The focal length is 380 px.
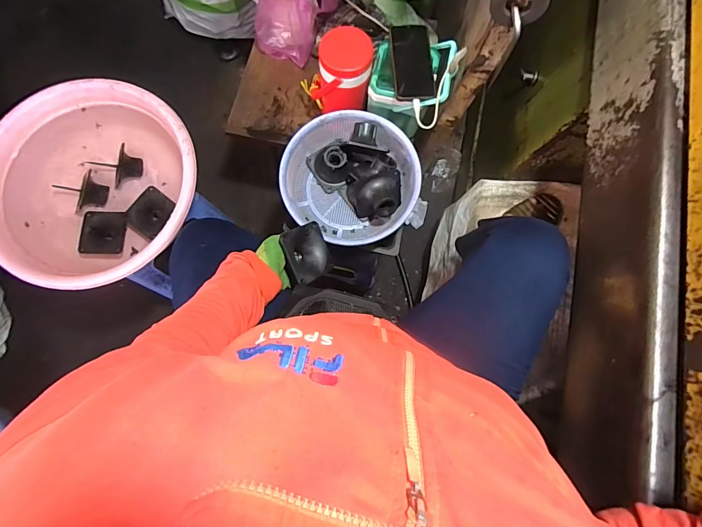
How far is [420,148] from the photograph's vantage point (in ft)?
3.011

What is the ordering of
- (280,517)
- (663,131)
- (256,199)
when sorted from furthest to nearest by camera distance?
(256,199) > (663,131) > (280,517)

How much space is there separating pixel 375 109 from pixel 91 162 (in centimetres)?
65.5

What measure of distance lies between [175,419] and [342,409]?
95 mm

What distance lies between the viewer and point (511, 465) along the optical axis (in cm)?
26.0

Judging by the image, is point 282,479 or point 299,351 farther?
point 299,351

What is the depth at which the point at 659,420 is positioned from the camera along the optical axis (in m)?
0.420

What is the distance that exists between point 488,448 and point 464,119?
132.5cm

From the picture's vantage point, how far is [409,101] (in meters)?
0.726

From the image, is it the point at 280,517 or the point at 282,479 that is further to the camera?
the point at 282,479

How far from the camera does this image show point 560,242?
1.655 ft

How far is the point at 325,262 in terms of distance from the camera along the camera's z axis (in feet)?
2.172

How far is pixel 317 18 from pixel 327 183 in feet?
1.448

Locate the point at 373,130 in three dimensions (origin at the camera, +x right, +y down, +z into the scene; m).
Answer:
(0.042, -0.264, 0.742)

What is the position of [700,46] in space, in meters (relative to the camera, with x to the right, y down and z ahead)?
(0.423, -0.266, 0.477)

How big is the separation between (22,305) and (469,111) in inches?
66.41

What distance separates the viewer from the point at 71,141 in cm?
80.5

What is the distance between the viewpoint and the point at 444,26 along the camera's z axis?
3.205 ft

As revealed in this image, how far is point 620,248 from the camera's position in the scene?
0.508m

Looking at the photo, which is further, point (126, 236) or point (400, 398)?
point (126, 236)

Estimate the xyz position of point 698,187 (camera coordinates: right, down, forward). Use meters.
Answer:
(0.382, -0.085, 0.440)

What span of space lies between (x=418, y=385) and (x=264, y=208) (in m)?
1.030

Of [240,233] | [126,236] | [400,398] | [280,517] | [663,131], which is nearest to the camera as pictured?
[280,517]
